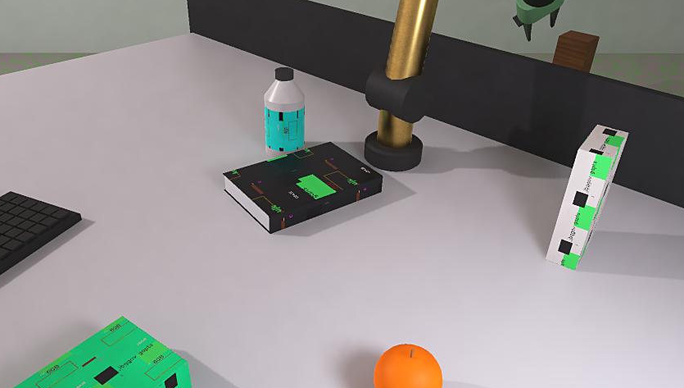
Please compare the box at pixel x=586, y=195 and pixel x=122, y=86 and say which is nearer to the camera. Answer in JSON. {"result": "box at pixel x=586, y=195"}
The book at pixel x=301, y=185: less than 140 cm from camera? Answer in JSON. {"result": true}
Checking: how far is the bottle at pixel x=284, y=115 from my camera right now in cm? A rough figure will do. Answer in JSON. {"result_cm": 91}
